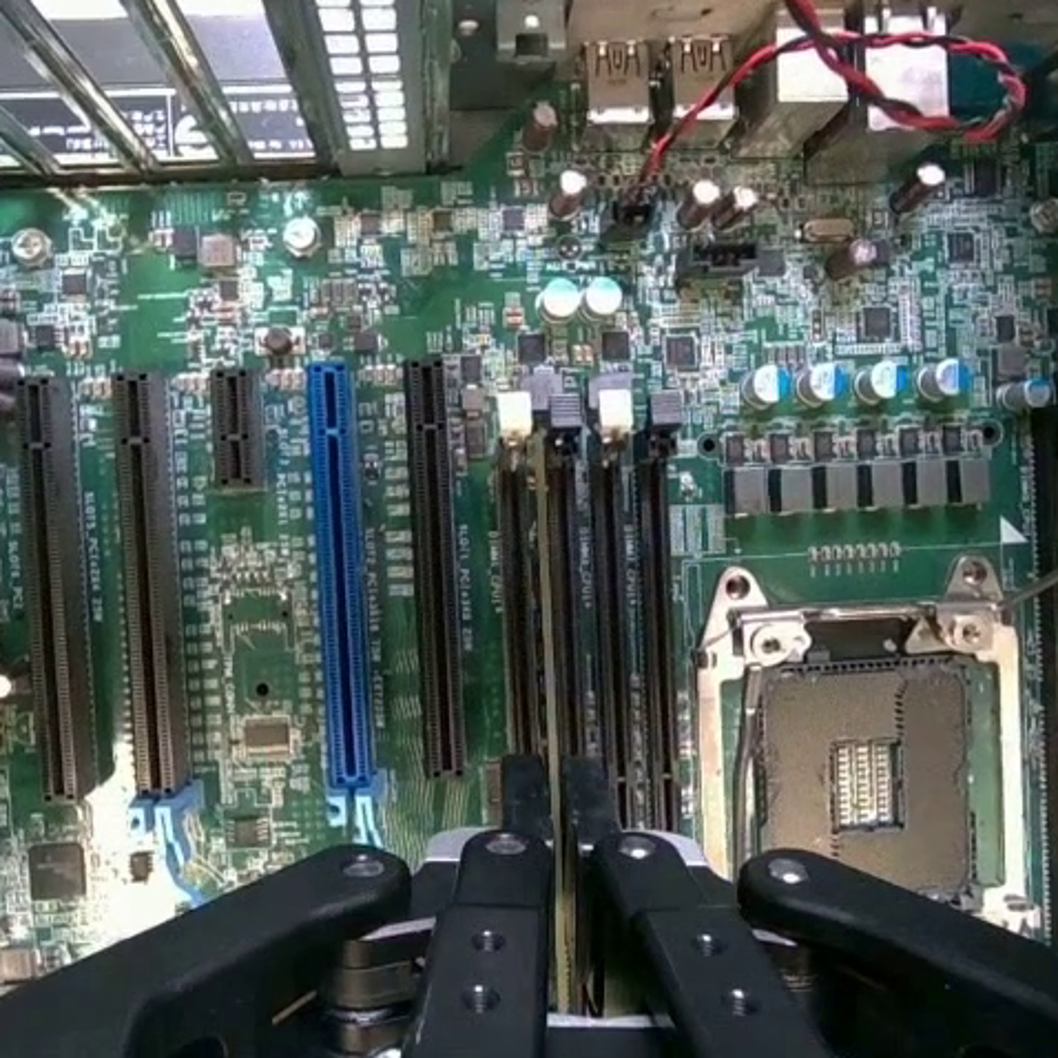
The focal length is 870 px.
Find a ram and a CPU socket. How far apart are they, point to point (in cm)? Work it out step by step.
Ram: at (554, 642), depth: about 19.4 cm
CPU socket: at (862, 764), depth: about 20.0 cm
Difference across the image: about 7.7 cm
Depth difference = 20.0 - 19.4 = 0.6 cm
Total distance = sqrt(difference across the image^2 + depth difference^2) = sqrt(7.7^2 + 0.6^2) = 7.7 cm
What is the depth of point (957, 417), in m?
0.201
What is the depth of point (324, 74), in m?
0.150
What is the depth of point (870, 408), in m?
0.200
